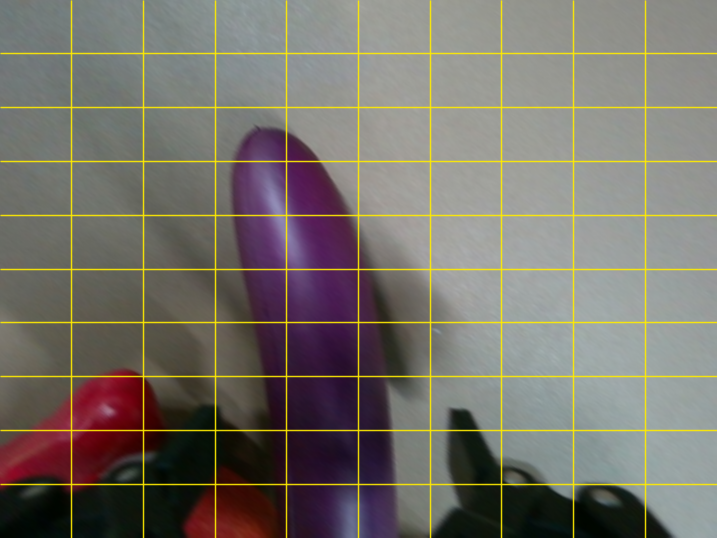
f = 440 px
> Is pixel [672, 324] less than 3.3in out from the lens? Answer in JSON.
{"answer": false}
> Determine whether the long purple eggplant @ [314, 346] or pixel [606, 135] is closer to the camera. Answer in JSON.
{"answer": "long purple eggplant @ [314, 346]"}
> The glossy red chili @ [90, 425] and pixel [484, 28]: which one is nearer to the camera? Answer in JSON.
{"answer": "glossy red chili @ [90, 425]"}
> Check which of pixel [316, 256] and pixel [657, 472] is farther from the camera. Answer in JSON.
{"answer": "pixel [657, 472]"}
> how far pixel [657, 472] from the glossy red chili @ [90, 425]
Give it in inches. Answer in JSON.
{"answer_in": 8}
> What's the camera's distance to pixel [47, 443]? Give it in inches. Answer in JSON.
{"answer_in": 5}
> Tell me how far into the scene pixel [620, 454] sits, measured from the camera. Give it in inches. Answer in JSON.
{"answer_in": 7}
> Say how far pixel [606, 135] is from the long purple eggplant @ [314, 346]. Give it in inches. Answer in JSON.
{"answer_in": 5}
